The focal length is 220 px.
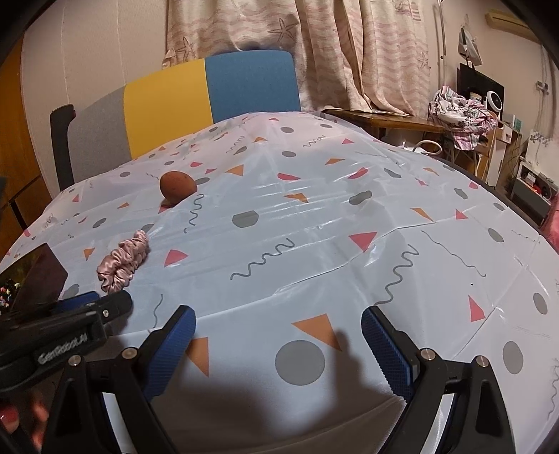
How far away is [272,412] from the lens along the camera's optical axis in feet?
0.292

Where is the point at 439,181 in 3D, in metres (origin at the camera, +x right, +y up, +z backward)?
(0.286, 0.089, -0.313)

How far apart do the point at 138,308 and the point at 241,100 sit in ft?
2.852

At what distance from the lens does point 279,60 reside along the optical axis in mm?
762

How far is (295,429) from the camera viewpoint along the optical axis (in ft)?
0.260

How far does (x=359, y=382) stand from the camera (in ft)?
0.323

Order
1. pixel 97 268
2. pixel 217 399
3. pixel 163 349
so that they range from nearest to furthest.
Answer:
pixel 163 349 → pixel 217 399 → pixel 97 268

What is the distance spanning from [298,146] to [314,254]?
0.302 m

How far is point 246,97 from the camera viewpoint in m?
0.787

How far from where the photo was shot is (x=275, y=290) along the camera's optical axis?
0.165 meters

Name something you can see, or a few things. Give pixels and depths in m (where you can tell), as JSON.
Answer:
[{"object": "scrunchie", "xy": [125, 262], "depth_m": 0.177}, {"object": "cluttered side table", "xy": [457, 104]}]

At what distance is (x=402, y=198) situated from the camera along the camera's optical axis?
0.260m

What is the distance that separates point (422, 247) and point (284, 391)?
0.181 meters

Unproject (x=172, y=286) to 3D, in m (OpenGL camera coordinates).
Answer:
(-0.095, -0.051, -0.173)

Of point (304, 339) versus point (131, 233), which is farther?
point (131, 233)

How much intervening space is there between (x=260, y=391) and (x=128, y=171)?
623 mm

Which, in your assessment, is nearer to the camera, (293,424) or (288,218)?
(293,424)

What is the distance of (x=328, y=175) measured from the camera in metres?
0.327
